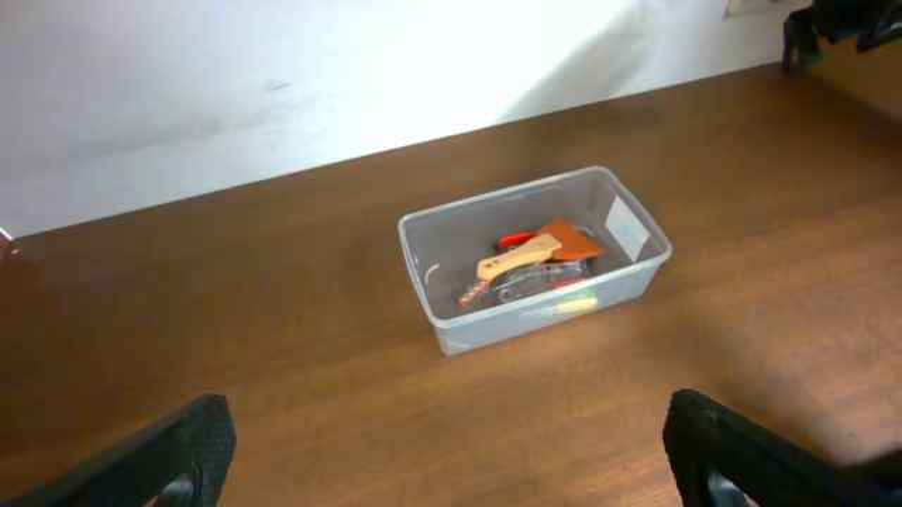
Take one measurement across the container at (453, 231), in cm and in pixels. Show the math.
Physical size: about 19.6 cm
Edge pixels: (519, 186), (558, 321)
Size in the image = sqrt((558 - 519)^2 + (321 - 186)^2) = 141 px
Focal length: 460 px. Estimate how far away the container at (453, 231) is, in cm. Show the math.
Distance from the camera = focal length * physical size / size in the image = 460 * 19.6 / 141 = 63.9 cm
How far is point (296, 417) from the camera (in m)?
0.551
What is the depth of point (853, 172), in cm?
77.3
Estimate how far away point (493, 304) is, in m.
0.639
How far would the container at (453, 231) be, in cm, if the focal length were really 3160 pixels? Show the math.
Distance from the camera = focal length * physical size / size in the image = 3160 * 19.6 / 141 = 439.3 cm
